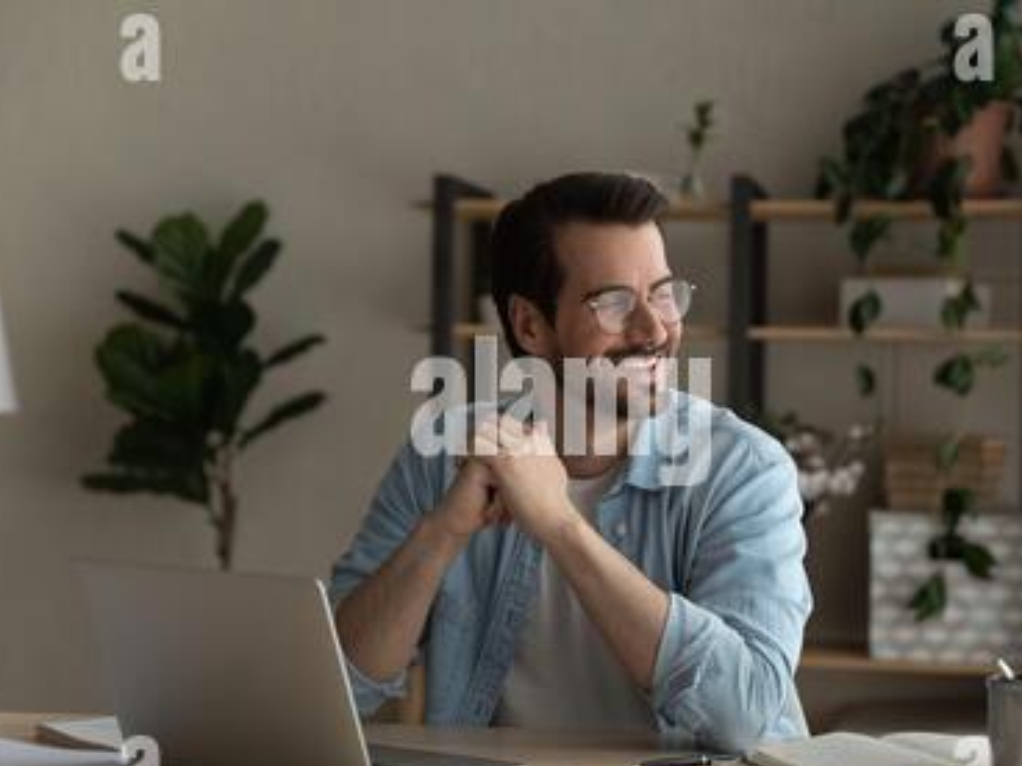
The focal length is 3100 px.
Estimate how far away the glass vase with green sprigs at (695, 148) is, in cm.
502.1
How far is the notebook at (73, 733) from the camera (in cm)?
288.5
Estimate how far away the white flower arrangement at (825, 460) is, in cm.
496.2
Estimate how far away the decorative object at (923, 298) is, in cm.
483.7
